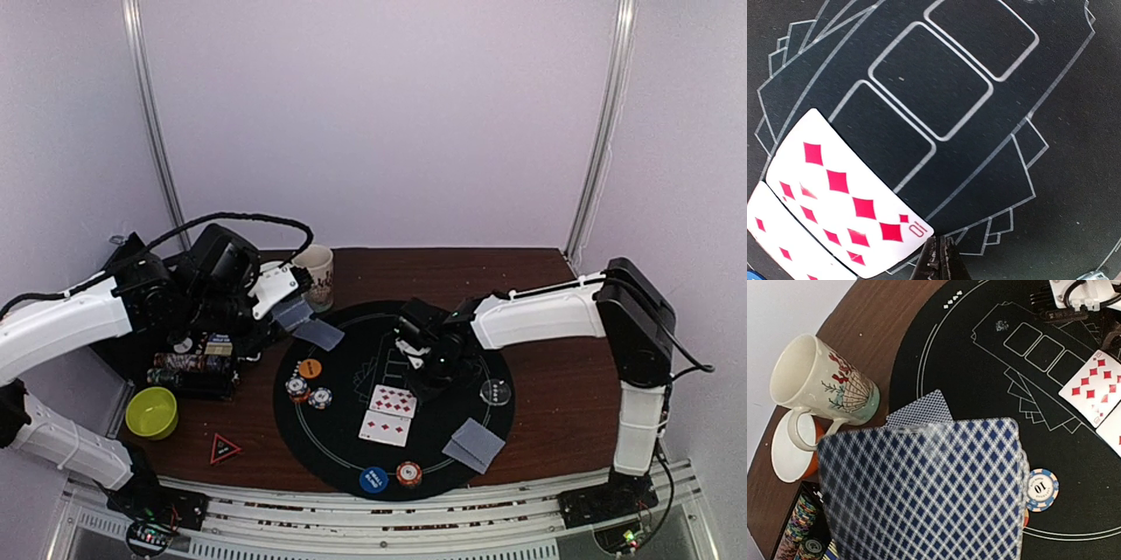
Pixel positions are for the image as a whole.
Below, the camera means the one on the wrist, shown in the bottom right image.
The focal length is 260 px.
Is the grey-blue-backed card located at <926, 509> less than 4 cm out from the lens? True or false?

False

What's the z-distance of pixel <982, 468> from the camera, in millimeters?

That's 69 mm.

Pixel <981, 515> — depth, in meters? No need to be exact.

0.07 m.

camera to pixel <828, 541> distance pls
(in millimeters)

337 mm or so.

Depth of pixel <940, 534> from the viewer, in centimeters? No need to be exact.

Estimated at 7 cm.

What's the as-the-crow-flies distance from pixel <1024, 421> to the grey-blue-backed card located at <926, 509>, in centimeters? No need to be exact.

Estimated: 24 cm.

